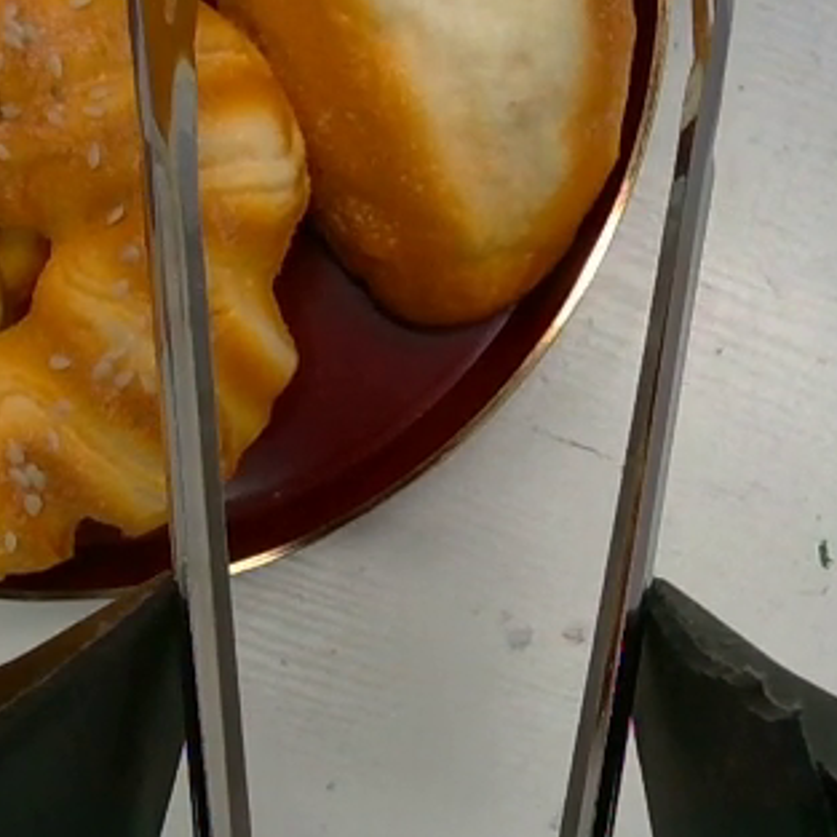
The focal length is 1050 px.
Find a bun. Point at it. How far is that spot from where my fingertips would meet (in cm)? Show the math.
Where the fingertips would meet: pixel (411, 603), depth ≈ 14.9 cm
Bun: pixel (429, 44), depth ≈ 21.5 cm
Ahead = object depth − fingertip depth = 21.5 − 14.9 = 6.6 cm
Right of the fingertips ≈ 0.1 cm
Down from the fingertips ≈ -10.8 cm
Total distance = √(ahead² + right² + down²) = √(6.6² + 0.1² + (-10.8)²) = 12.7 cm
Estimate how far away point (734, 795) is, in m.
0.096
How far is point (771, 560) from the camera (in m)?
0.294
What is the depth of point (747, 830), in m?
0.092
